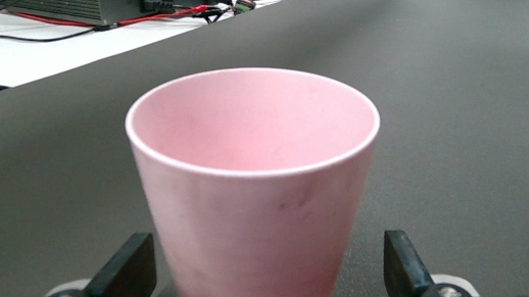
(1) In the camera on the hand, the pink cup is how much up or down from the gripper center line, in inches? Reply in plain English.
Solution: Looks like 1.7 inches up.
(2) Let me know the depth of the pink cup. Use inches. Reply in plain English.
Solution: Looks like 6.3 inches.
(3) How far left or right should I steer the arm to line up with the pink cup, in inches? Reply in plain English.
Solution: 0.3 inches left, roughly.
